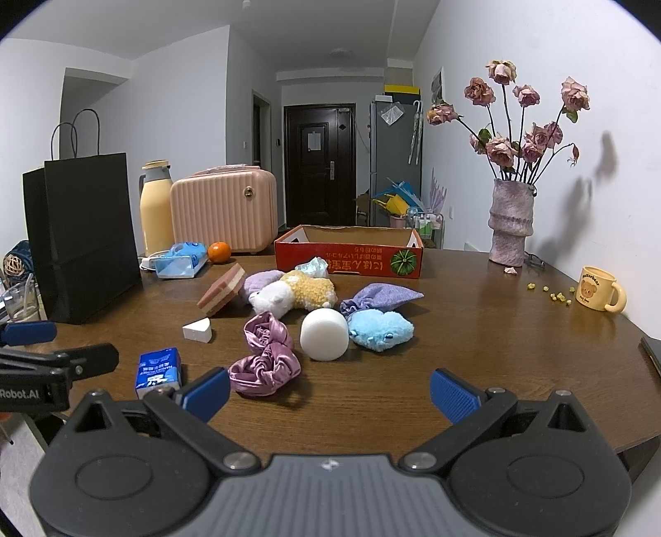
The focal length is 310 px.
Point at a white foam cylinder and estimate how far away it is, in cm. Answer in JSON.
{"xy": [324, 335], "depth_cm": 36.3}
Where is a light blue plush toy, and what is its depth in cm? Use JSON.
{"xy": [382, 331], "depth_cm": 38.7}
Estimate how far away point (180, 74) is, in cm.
232.0
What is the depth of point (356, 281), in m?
0.644
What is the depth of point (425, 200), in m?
2.831
